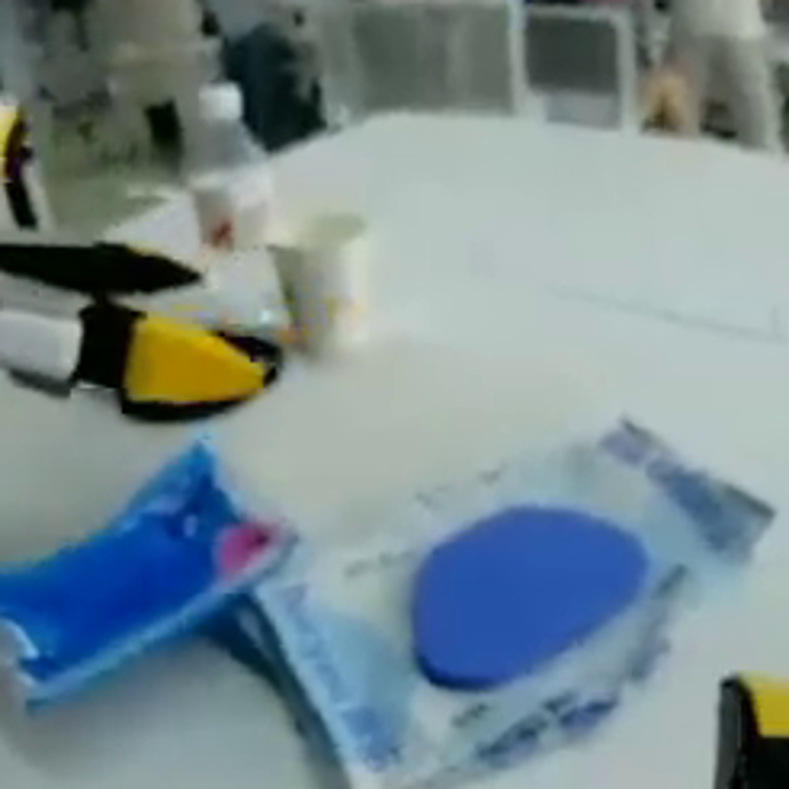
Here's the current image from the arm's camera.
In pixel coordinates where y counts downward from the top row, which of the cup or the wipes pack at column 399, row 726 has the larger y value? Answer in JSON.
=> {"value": "the wipes pack"}
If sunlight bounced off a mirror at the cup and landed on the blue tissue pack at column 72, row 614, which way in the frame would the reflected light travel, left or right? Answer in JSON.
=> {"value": "left"}
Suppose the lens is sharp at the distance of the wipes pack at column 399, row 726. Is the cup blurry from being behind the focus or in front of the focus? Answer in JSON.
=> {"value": "behind the focus"}
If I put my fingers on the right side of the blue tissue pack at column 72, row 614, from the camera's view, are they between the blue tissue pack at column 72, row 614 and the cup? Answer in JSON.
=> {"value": "yes"}
